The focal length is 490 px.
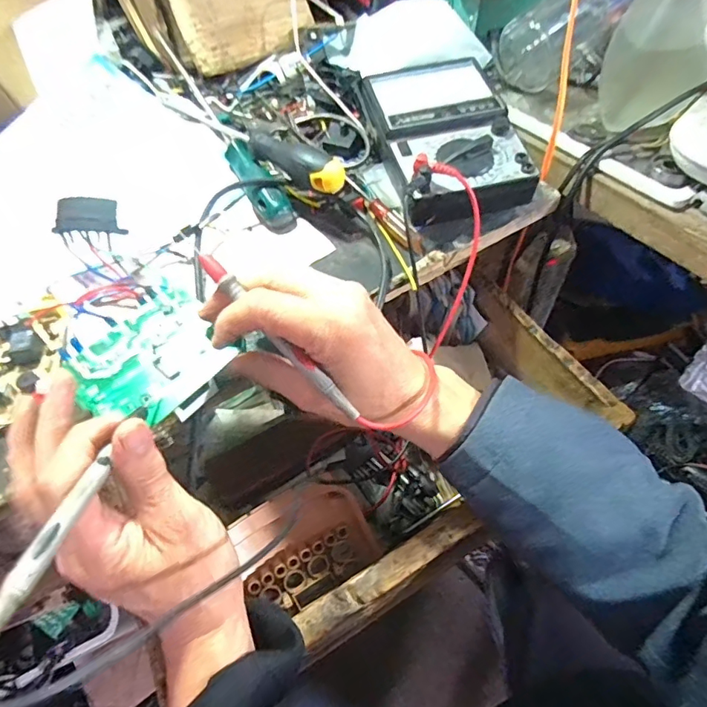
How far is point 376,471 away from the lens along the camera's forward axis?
478 mm

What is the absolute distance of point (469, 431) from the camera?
11.98 inches

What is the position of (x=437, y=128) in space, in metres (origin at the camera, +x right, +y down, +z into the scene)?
(0.072, -0.193, 0.419)

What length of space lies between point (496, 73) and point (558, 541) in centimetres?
46.9

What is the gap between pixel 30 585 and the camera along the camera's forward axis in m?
0.191

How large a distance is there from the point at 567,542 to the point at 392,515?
179 mm

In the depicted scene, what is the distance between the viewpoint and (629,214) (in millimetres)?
423

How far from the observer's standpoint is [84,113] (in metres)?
0.462

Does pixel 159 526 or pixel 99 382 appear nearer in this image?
pixel 159 526

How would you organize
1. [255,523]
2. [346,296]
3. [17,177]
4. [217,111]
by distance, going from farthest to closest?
[217,111] → [17,177] → [255,523] → [346,296]

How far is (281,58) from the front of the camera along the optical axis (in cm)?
50.5

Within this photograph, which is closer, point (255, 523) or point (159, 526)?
point (159, 526)

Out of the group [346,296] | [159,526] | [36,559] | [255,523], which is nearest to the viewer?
[36,559]

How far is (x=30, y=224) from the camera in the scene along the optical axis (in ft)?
1.408

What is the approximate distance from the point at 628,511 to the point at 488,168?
0.273 metres

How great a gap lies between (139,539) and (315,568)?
17.7 centimetres

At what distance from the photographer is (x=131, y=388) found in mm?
295

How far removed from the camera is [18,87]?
0.467 metres

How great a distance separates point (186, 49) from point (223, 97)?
55 mm

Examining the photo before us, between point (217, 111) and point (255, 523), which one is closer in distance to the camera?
point (255, 523)

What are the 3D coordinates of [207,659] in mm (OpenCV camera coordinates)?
(-77, 163, 259)

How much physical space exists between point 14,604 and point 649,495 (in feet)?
1.114

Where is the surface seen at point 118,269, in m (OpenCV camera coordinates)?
(-0.177, -0.063, 0.368)
